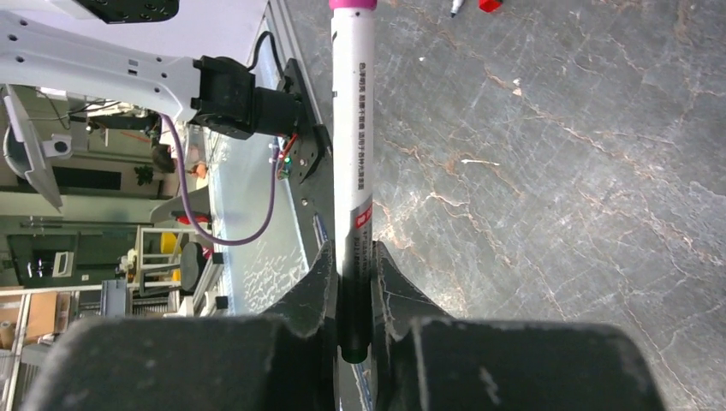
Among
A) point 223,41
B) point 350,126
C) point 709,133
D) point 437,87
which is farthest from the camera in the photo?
point 223,41

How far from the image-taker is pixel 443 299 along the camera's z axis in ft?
0.95

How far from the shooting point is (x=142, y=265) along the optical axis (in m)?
4.37

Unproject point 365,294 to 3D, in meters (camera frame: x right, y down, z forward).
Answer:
(0.001, 0.027, 0.113)

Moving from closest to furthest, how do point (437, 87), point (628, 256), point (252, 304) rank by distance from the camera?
1. point (628, 256)
2. point (437, 87)
3. point (252, 304)

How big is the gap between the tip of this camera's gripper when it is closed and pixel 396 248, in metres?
0.20

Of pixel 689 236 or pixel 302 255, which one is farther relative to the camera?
pixel 302 255

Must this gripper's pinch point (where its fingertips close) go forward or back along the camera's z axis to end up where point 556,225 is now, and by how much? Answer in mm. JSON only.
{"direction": "forward", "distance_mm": 70}

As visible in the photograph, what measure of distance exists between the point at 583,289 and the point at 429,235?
0.12 m

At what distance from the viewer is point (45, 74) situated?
0.35 metres

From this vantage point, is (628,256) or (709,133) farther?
(628,256)

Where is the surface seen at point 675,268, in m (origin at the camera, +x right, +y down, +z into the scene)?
(0.147, 0.029, 0.172)

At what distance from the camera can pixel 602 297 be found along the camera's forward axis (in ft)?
0.64

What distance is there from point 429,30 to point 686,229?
0.24 metres

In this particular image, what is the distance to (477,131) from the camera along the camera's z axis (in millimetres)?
272

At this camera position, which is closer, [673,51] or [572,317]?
[673,51]

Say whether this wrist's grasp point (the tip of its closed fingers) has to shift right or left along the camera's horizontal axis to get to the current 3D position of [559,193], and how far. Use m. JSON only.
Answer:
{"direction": "right", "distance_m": 0.119}

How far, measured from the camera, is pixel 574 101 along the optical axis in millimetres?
214

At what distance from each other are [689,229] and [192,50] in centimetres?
80.6

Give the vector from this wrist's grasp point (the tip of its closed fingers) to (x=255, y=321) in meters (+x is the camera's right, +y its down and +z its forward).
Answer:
(-0.010, -0.004, -0.109)

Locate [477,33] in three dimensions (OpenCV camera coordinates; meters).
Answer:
(0.087, -0.130, 0.276)

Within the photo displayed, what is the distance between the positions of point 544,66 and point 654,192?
0.10m

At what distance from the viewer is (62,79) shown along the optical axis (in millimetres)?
357

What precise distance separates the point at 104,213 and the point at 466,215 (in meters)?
5.63

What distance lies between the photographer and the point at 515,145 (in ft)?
0.80

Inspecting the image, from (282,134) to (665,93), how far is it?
0.42 meters

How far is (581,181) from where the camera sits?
208 millimetres
